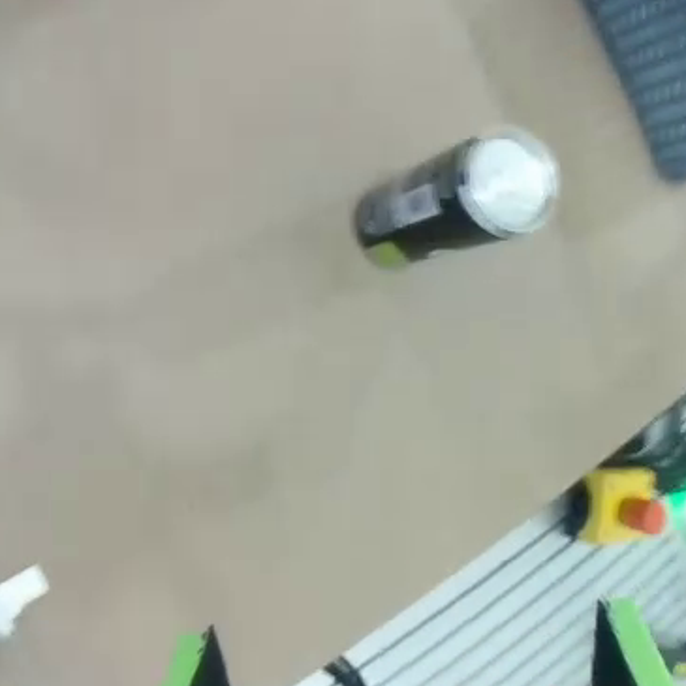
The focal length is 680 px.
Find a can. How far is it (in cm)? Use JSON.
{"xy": [485, 192], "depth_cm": 31.3}
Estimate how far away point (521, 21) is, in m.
0.474
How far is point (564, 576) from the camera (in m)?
0.719
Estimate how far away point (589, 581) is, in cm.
73.7
